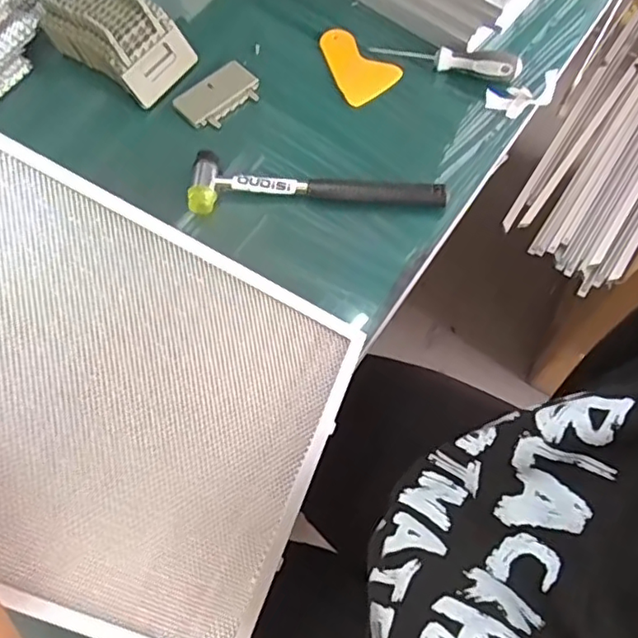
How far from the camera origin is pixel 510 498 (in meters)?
0.309

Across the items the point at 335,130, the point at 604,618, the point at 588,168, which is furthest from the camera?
the point at 335,130

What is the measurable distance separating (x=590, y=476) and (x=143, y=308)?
0.320 meters

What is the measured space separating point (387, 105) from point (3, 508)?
630 mm

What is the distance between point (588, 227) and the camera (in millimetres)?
729

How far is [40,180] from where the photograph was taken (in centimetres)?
44.1

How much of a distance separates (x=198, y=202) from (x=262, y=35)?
0.399m

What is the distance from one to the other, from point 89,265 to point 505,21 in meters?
0.630

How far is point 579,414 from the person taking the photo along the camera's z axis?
282 mm

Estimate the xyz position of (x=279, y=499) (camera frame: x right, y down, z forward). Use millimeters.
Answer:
(-31, 140, 473)

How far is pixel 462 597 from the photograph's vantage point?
0.273 metres

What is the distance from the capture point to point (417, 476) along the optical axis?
34.8cm

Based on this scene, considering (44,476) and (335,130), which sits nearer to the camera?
(44,476)

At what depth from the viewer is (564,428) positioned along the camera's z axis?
0.286 meters

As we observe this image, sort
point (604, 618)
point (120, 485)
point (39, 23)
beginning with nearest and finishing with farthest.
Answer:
point (604, 618), point (120, 485), point (39, 23)

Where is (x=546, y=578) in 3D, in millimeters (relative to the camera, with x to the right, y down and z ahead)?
(103, 117, 279)

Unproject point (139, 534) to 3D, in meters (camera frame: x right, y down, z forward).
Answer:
(-0.128, 0.154, 0.433)

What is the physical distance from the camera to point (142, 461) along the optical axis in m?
0.444

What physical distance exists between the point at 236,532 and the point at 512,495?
23.0 cm

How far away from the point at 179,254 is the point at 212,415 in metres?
0.128

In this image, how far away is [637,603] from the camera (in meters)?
0.244

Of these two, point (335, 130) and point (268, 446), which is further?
point (335, 130)

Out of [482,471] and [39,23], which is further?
[39,23]
